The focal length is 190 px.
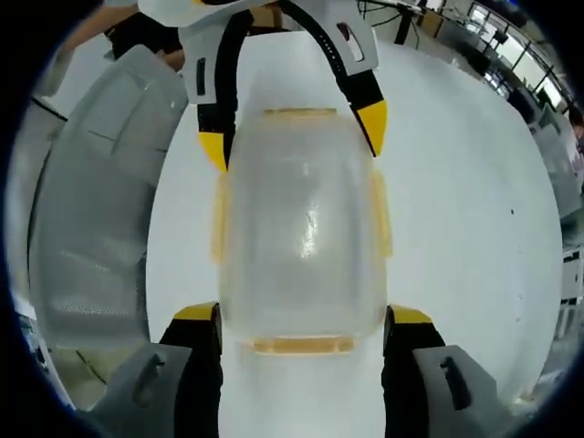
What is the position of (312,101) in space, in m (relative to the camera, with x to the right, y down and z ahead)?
(0.019, -0.170, 0.234)

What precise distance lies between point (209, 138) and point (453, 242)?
279 mm

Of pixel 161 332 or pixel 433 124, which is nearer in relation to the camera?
pixel 161 332

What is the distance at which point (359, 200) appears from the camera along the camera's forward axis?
0.544 feet

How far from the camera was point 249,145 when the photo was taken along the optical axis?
170 millimetres

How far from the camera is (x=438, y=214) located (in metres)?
0.191

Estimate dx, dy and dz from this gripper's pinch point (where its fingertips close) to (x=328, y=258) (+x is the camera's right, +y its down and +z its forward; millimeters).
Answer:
(13, -26, 25)

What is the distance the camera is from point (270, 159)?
6.96 inches

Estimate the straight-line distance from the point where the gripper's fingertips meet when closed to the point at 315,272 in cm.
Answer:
2.7

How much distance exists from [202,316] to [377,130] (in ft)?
0.509

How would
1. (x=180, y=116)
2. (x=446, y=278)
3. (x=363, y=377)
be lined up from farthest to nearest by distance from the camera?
(x=180, y=116) → (x=446, y=278) → (x=363, y=377)

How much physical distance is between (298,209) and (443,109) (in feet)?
1.127

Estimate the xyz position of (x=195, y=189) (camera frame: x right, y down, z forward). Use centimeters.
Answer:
(-12.3, -4.0, 20.6)

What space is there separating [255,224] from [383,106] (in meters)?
0.135

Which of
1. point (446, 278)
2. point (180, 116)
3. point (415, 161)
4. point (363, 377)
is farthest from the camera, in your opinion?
point (180, 116)

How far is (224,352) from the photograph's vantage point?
0.161m

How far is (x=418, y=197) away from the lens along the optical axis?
0.644 feet

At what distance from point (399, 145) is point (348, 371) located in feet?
0.904

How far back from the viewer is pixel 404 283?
175 mm

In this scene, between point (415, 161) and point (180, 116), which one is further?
point (180, 116)

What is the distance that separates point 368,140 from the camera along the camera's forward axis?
12.3cm

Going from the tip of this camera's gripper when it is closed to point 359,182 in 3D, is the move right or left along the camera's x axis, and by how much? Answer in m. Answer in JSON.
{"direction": "right", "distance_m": 0.045}

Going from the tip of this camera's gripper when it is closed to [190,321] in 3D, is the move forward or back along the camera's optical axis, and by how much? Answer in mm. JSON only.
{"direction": "back", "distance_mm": 54}

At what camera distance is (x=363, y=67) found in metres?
0.082

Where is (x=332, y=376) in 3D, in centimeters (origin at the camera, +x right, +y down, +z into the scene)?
(3.5, 16.2, 15.3)

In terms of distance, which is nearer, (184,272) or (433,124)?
(184,272)

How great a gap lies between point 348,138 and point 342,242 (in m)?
0.104
